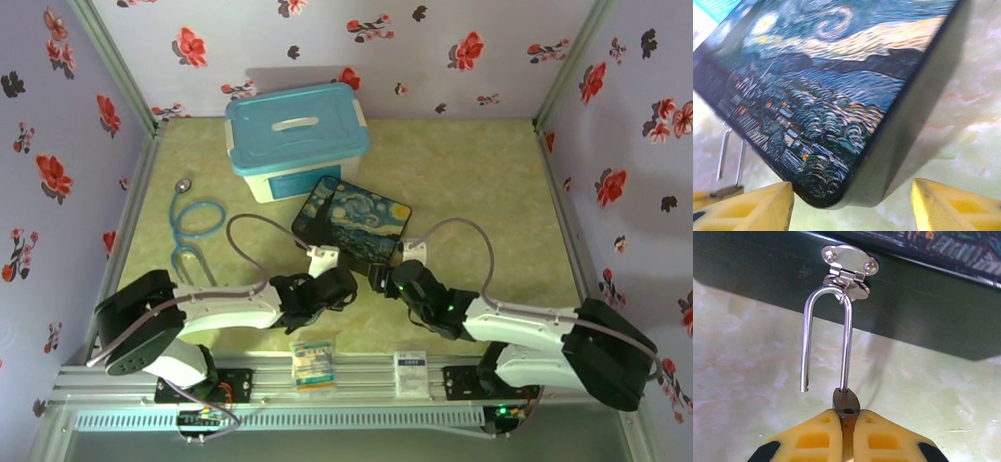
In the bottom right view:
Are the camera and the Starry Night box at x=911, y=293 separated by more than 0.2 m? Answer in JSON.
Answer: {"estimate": false}
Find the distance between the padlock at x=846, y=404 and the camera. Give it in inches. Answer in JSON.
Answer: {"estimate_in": 3.7}
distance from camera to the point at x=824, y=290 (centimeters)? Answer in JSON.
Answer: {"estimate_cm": 9.0}
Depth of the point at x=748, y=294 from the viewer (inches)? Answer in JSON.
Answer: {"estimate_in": 5.6}
